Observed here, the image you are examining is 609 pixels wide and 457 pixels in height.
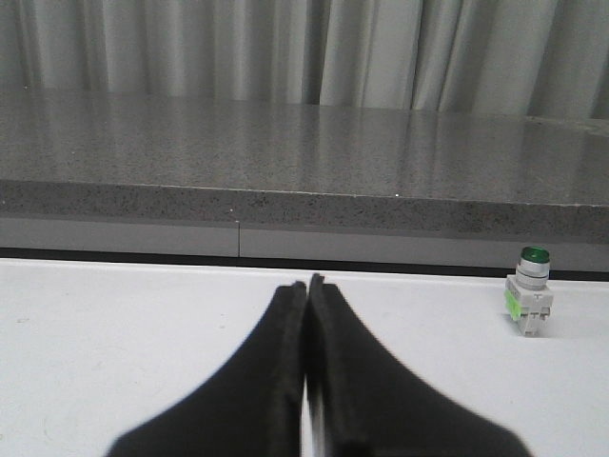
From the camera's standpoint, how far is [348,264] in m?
0.558

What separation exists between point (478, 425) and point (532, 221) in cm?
51.0

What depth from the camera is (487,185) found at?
0.564 m

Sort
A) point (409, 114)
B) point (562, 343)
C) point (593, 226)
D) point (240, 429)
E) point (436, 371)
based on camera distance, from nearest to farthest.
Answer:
point (240, 429)
point (436, 371)
point (562, 343)
point (593, 226)
point (409, 114)

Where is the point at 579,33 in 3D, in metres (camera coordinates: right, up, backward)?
(0.642, 0.407, -1.103)

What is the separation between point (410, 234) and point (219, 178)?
22.9cm

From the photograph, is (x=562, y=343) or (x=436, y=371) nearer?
(x=436, y=371)

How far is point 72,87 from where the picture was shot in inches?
43.59

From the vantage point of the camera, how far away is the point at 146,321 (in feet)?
1.434

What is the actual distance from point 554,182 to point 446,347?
0.967 feet

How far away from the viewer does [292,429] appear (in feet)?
0.226

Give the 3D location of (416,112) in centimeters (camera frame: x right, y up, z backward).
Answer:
(24.9, 21.2, -105.1)

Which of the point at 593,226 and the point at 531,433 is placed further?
the point at 593,226

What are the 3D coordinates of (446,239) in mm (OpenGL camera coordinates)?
(163, -37, -540)

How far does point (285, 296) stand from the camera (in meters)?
0.115

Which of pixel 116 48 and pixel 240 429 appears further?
pixel 116 48

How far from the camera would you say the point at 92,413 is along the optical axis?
13.11 inches

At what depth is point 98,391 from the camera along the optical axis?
0.352m

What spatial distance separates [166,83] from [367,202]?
0.756 meters

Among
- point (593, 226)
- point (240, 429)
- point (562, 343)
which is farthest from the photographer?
point (593, 226)

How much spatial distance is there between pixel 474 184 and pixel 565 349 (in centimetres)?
21.1

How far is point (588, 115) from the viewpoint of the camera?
3.703ft

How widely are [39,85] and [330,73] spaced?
678 millimetres
